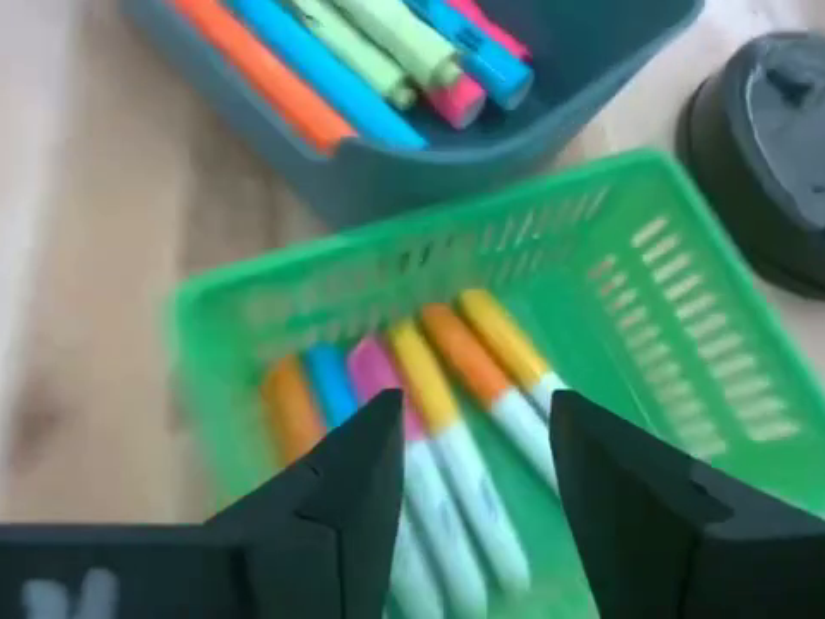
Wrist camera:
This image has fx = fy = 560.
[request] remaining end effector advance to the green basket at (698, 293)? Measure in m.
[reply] 0.072 m
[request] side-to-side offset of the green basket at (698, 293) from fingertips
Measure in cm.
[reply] Right: 7.6 cm
